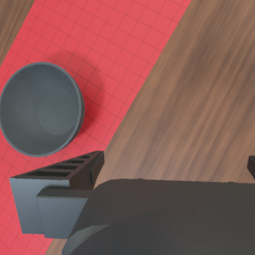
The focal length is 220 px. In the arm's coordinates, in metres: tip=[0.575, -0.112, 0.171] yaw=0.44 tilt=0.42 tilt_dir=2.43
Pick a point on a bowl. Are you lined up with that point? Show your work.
Bowl: pixel (40, 109)
Where the gripper would land: (186, 148)
Error right in the image ≈ -0.198 m
Error up in the image ≈ 0.045 m
Image right, in the arm's axes = (cos(yaw), sin(yaw)) = (cos(0.44), sin(0.44)) = (0.905, 0.426)
Image up, in the arm's axes = (-sin(yaw), cos(yaw)) = (-0.426, 0.905)
Move = error right × image right + error up × image up = -0.198 × (0.905, 0.426) + 0.045 × (-0.426, 0.905) = (-0.198, -0.044) m
Target = tip + move = (0.575, -0.112) + (-0.198, -0.044) = (0.377, -0.156) m
Distance to move = √((-0.198)² + (-0.044)²) = 0.203 m
Lined up (within 0.02 m)? 0.203 ≥ 0.02, so no
